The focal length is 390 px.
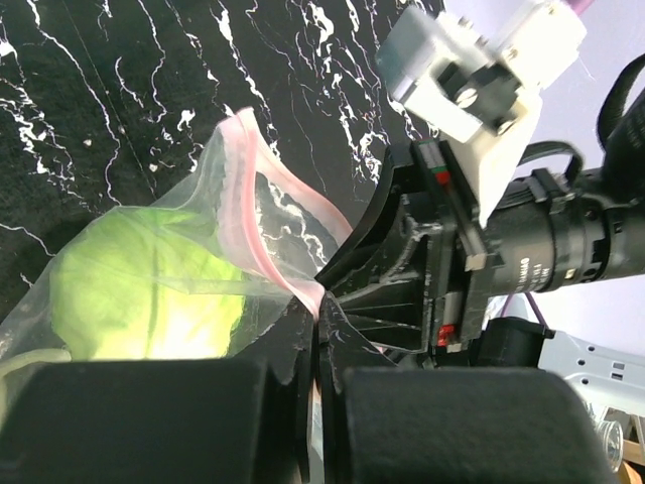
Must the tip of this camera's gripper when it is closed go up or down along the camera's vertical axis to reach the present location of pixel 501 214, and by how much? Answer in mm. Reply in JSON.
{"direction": "up", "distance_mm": 34}

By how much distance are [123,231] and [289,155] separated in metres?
0.231

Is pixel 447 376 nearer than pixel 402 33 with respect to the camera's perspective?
Yes

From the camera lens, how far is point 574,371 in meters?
0.381

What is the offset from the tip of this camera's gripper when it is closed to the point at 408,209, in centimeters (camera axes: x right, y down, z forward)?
(3.6, -3.4, 1.1)

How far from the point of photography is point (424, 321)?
193 mm

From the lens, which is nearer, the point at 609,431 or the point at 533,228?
the point at 533,228

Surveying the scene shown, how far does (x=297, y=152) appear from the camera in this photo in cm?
41.2

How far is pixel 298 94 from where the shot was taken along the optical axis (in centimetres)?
41.5

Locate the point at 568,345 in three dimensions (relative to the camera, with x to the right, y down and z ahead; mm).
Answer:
(251, 102, 398)

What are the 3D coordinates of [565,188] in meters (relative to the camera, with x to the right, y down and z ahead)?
(0.110, -0.026, 0.177)

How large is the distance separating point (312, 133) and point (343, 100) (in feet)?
0.212

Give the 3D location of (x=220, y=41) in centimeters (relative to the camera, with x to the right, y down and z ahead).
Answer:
(-9.6, -18.9, 36.1)

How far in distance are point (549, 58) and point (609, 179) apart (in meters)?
0.078

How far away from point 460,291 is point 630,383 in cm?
29.8

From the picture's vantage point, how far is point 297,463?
70 millimetres

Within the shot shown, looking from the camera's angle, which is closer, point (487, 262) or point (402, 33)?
point (402, 33)

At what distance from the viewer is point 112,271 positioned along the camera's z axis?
0.635 ft

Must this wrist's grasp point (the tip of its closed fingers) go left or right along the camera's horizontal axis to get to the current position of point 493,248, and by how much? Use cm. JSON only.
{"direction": "right", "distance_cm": 6.9}

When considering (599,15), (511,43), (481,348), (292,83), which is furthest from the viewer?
(599,15)

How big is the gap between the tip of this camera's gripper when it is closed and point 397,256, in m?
0.041

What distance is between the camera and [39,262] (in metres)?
0.273

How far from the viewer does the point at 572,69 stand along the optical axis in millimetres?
549

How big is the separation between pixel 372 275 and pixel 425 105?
0.084 metres

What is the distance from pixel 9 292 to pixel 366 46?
43.9cm

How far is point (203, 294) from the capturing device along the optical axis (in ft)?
0.656

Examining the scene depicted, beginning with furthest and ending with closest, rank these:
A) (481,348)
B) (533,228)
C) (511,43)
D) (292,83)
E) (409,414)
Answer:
(481,348) > (292,83) > (533,228) > (511,43) > (409,414)
